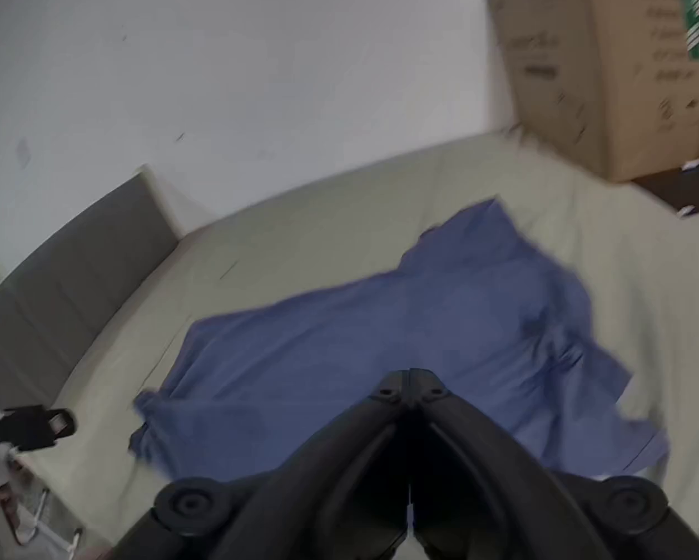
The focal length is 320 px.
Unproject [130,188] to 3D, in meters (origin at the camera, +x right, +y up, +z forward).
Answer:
(-0.913, 0.333, 1.078)

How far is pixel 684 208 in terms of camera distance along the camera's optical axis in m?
0.300

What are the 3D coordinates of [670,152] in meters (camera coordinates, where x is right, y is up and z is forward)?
(0.627, 0.239, 0.358)

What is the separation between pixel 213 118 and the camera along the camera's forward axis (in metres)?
1.045

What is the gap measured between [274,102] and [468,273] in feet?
3.127

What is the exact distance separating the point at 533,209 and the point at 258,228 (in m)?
0.762

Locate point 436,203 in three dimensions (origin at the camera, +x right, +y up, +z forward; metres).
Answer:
(0.180, 0.159, 0.627)

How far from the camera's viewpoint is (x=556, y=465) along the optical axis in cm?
18.6

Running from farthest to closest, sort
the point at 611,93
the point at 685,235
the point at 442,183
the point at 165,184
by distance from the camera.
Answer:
the point at 165,184
the point at 442,183
the point at 611,93
the point at 685,235

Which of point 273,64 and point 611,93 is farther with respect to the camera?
point 273,64

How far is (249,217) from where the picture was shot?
3.583 feet

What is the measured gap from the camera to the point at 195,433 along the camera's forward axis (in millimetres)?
372

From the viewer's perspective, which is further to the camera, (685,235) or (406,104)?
(406,104)

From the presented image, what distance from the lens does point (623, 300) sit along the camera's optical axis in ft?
0.877

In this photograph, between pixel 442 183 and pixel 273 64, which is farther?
pixel 273 64

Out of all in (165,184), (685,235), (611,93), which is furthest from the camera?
(165,184)

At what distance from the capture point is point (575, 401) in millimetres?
217

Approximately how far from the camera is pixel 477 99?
2.900 ft

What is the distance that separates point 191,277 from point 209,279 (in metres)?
0.122

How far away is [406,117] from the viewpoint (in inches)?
37.99

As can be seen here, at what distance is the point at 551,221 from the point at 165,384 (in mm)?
710

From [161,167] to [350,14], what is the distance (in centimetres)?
99.2

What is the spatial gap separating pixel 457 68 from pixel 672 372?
40.41 inches
